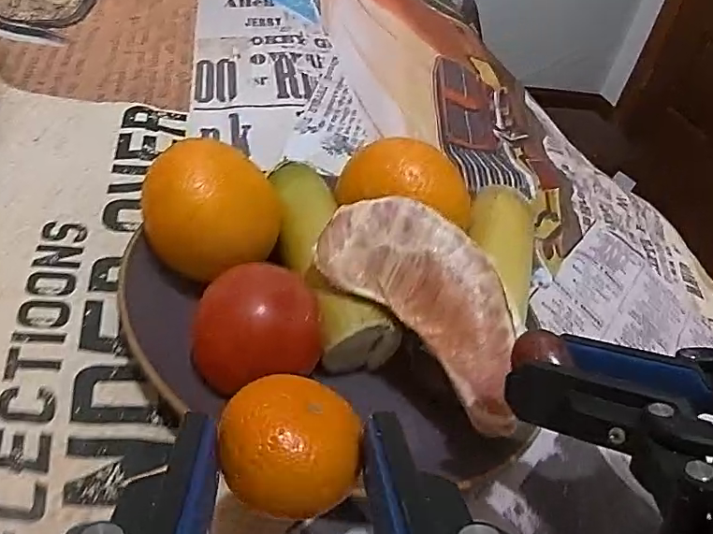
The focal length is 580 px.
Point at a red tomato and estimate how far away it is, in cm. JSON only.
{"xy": [258, 327], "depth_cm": 19.1}
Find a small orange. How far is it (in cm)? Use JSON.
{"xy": [291, 444], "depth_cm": 11.2}
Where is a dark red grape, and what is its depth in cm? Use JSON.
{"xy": [539, 348], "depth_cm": 16.1}
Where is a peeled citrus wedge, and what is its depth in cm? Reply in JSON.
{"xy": [434, 281], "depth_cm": 20.7}
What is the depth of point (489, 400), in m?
0.198
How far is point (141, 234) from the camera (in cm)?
24.5
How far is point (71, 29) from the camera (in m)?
0.391
